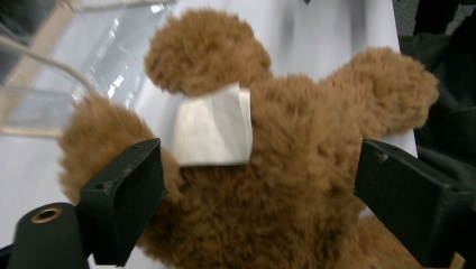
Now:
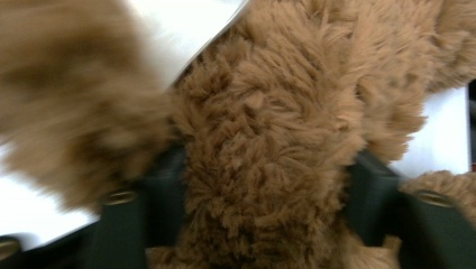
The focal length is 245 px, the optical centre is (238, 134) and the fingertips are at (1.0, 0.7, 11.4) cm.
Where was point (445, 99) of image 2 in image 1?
[405, 137]
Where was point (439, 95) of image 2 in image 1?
[400, 135]
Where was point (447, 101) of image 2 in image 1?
[407, 139]
